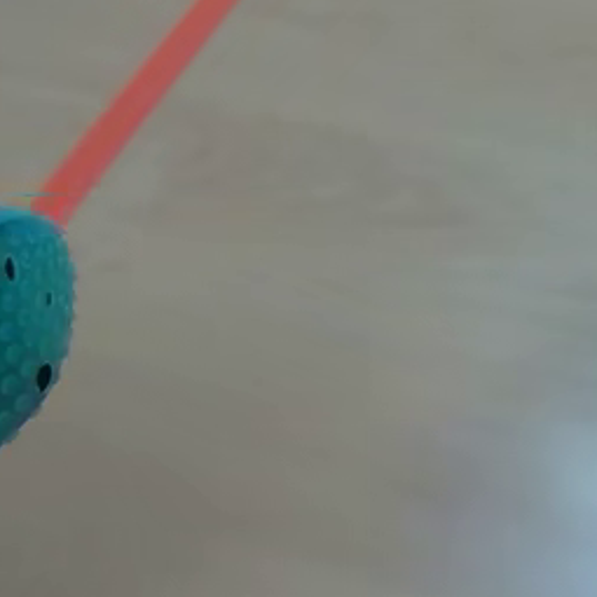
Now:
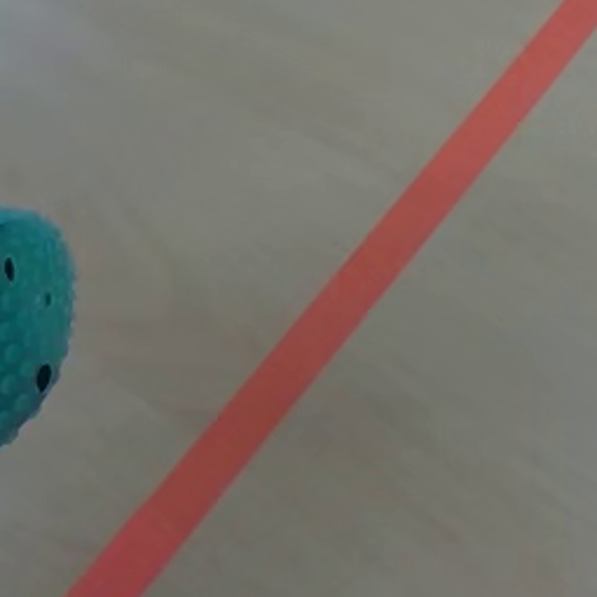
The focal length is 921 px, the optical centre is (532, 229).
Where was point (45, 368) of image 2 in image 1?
on the gripper
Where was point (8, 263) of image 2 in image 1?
on the gripper
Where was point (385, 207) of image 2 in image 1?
out of view
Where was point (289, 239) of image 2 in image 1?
out of view
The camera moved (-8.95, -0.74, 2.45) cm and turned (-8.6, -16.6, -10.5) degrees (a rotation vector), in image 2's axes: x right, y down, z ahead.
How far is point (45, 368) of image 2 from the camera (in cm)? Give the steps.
Match in image 1: it moves with the camera, so can't triangulate
Estimated depth ~ 10.6 cm
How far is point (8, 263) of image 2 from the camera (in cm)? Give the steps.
Match in image 1: it moves with the camera, so can't triangulate
Estimated depth ~ 9.9 cm
